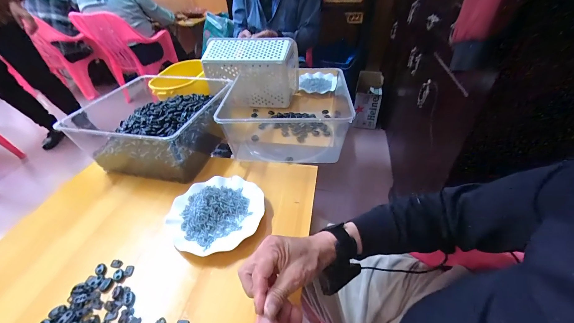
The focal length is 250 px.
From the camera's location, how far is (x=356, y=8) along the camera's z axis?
1572 mm

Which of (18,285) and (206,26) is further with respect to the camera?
(206,26)

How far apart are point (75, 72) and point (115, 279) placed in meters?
2.483

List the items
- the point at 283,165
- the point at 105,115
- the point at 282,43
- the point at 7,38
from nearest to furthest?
the point at 283,165
the point at 282,43
the point at 7,38
the point at 105,115

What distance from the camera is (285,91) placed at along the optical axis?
793 mm

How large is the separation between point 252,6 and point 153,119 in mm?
968

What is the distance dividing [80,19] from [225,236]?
203.7cm

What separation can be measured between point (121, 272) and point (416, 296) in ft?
1.636

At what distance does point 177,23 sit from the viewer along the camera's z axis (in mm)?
2161

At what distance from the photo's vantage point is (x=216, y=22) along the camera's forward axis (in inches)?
63.28

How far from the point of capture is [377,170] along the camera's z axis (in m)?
1.540

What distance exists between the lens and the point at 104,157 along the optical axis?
0.584 m

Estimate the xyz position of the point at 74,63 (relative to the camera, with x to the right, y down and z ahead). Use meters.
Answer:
(-1.795, -0.823, 2.076)

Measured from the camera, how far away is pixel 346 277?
36.5cm

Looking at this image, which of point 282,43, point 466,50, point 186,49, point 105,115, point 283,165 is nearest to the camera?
point 466,50

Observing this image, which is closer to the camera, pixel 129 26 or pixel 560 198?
pixel 560 198

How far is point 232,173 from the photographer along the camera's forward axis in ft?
2.072

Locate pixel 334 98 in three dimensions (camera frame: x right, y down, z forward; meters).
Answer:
(0.174, -0.228, 0.894)

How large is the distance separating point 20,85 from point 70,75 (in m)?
0.821

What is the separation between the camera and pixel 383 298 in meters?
0.431

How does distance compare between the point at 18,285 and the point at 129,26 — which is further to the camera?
the point at 129,26

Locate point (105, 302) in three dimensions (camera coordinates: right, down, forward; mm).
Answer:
(-279, 218, 378)

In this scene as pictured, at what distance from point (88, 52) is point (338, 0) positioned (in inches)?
79.96
